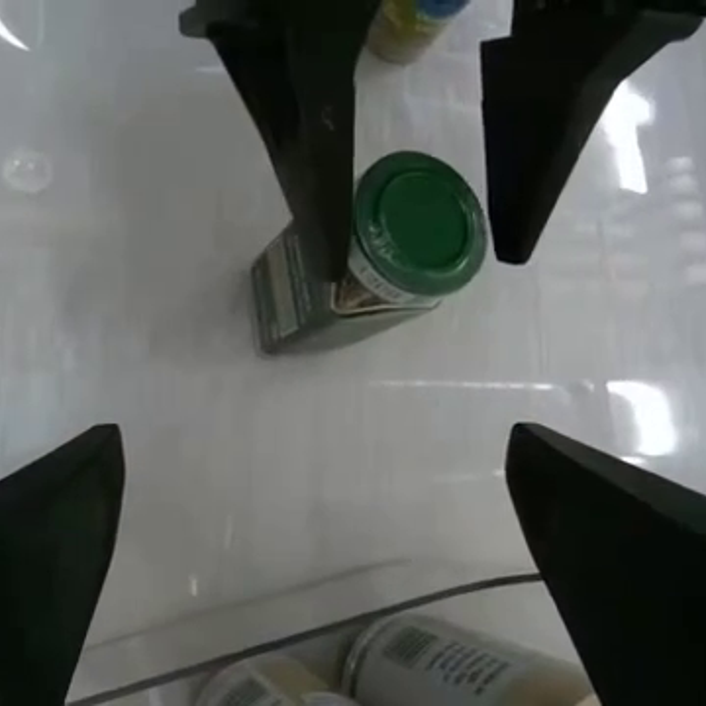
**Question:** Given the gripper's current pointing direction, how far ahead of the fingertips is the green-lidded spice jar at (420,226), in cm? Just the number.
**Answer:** 8.7

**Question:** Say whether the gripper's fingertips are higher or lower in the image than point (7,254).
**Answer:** lower

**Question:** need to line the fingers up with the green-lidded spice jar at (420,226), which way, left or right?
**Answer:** right

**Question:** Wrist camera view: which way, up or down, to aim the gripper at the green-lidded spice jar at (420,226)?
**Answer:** up

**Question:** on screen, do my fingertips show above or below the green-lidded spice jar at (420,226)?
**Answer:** below

